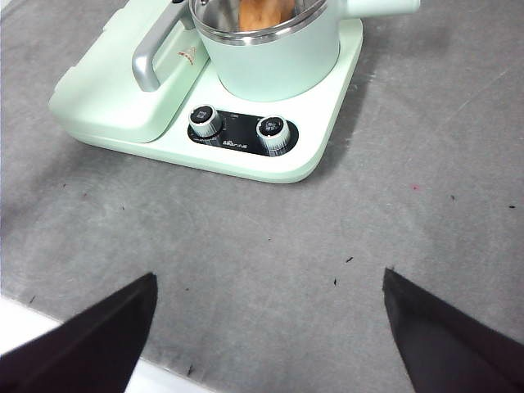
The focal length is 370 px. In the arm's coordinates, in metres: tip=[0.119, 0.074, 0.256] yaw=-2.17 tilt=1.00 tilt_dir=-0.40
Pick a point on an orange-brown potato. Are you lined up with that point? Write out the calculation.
Orange-brown potato: at (257, 14)
Going straight down, the gripper lands at: (346, 384)
Offset right in the image ≈ -0.042 m
Offset up in the image ≈ 0.330 m
Image right, in the arm's axes = (cos(yaw), sin(yaw)) = (cos(-2.17), sin(-2.17)) = (-0.564, -0.826)
Image up, in the arm's axes = (-sin(yaw), cos(yaw)) = (0.826, -0.564)
Move = offset right * image right + offset up * image up = -0.042 * (-0.564, -0.826) + 0.330 * (0.826, -0.564) = (0.296, -0.151) m
Goal = tip + move = (0.119, 0.074) + (0.296, -0.151) = (0.415, -0.077) m
Length of the move = sqrt(0.296^2 + (-0.151)^2) = 0.332 m
Lined up (within 0.02 m)? 0.332 >= 0.02, so no
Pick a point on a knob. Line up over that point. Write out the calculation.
Knob: at (205, 118)
Going straight down, the gripper lands at: (346, 384)
Offset right in the image ≈ -0.118 m
Offset up in the image ≈ 0.254 m
Image right, in the arm's axes = (cos(yaw), sin(yaw)) = (cos(-2.17), sin(-2.17)) = (-0.564, -0.826)
Image up, in the arm's axes = (-sin(yaw), cos(yaw)) = (0.826, -0.564)
Move = offset right * image right + offset up * image up = -0.118 * (-0.564, -0.826) + 0.254 * (0.826, -0.564) = (0.276, -0.046) m
Goal = tip + move = (0.119, 0.074) + (0.276, -0.046) = (0.395, 0.028) m
Length of the move = sqrt(0.276^2 + (-0.046)^2) = 0.280 m
Already lined up (within 0.02 m)? 0.280 >= 0.02, so no
